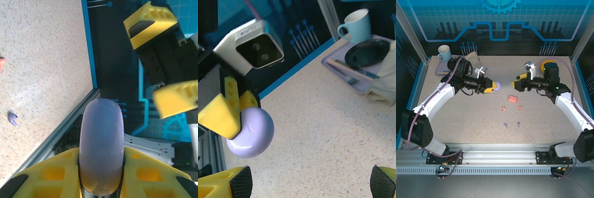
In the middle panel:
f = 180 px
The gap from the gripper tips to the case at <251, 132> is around 8.6 centimeters.
